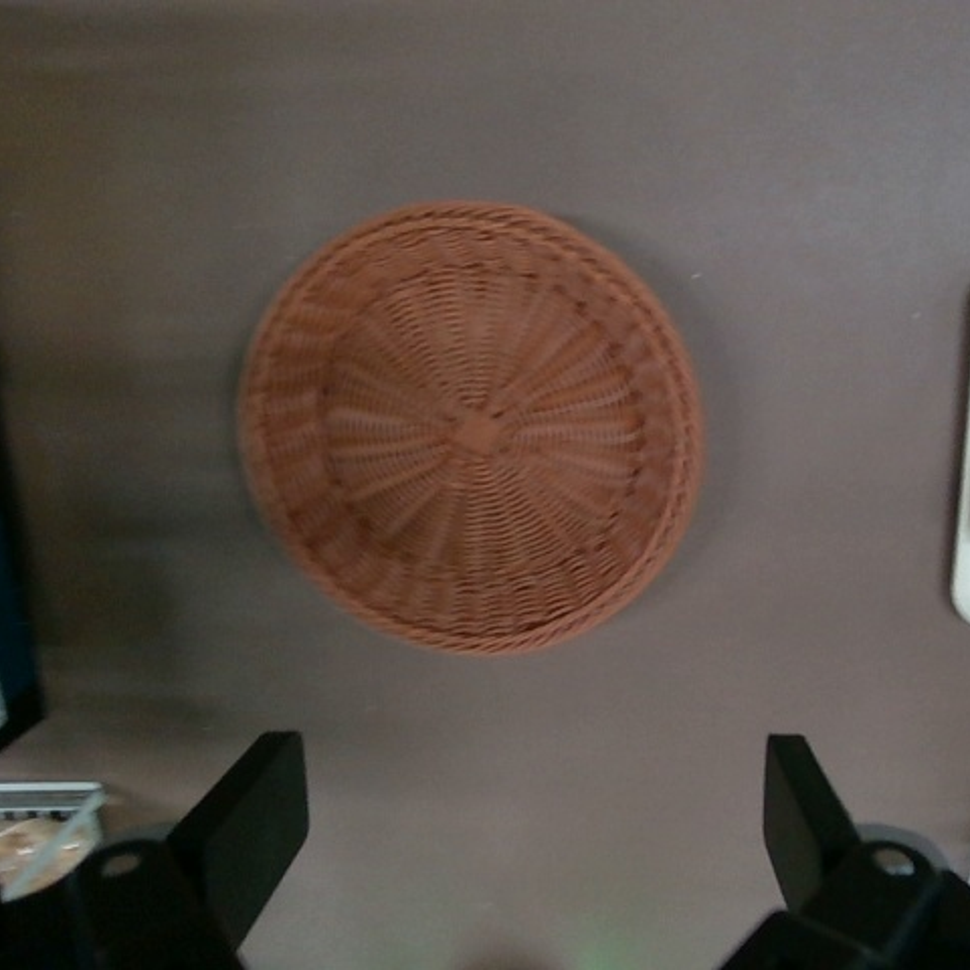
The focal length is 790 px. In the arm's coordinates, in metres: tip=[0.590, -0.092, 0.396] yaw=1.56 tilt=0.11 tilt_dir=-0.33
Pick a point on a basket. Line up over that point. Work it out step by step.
Basket: pixel (469, 415)
Where the gripper would land: (597, 420)
Error right in the picture ≈ -0.086 m
Error up in the picture ≈ 0.003 m
Picture right, in the arm's axes = (cos(yaw), sin(yaw)) = (cos(1.56), sin(1.56)) = (0.011, 1.000)
Picture up, in the arm's axes = (-sin(yaw), cos(yaw)) = (-1.000, 0.011)
Move = error right × picture right + error up × picture up = -0.086 × (0.011, 1.000) + 0.003 × (-1.000, 0.011) = (-0.004, -0.086) m
Goal = tip + move = (0.590, -0.092) + (-0.004, -0.086) = (0.586, -0.178) m
Length of the move = √((-0.004)² + (-0.086)²) = 0.086 m
Lined up before the move (within 0.02 m)? 0.086 ≥ 0.02, so no
